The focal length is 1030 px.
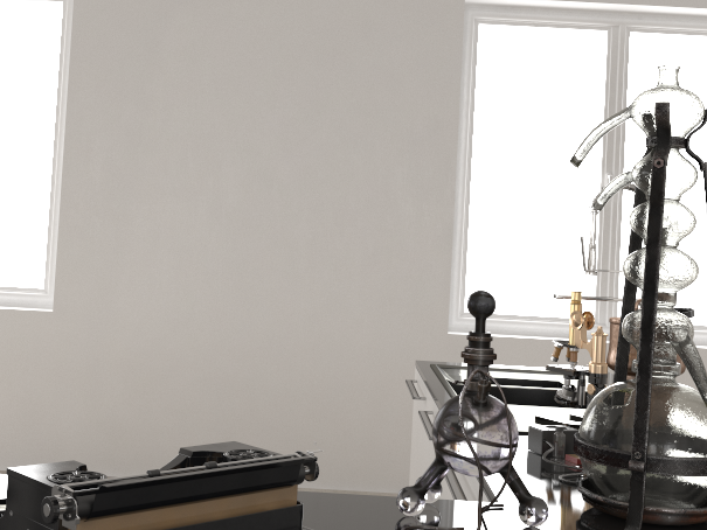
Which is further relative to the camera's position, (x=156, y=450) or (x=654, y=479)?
(x=156, y=450)

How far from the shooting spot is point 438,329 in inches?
212

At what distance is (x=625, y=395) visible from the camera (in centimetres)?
160

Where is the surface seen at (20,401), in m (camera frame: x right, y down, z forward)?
(-1.72, 0.70, 5.38)

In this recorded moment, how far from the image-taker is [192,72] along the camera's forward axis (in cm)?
535

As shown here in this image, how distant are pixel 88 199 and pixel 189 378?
1.07 m

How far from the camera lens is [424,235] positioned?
5.37 meters

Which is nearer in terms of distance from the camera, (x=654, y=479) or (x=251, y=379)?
(x=654, y=479)

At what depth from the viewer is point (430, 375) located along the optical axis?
120 inches

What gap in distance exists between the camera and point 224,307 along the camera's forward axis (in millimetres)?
5368

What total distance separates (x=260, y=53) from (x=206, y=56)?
0.28 m

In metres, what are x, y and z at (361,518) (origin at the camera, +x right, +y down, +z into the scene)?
(0.01, 0.34, 1.40)

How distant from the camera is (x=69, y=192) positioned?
536cm

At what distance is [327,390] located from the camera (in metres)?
5.38

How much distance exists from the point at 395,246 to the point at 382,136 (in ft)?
1.91

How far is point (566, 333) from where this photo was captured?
5.56 metres

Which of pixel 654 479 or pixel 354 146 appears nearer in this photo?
pixel 654 479

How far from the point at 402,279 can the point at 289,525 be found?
4.12 metres

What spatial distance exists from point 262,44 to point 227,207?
2.85 feet

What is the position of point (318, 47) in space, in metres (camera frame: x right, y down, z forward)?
(-0.18, -1.14, 5.35)

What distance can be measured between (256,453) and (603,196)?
0.66m
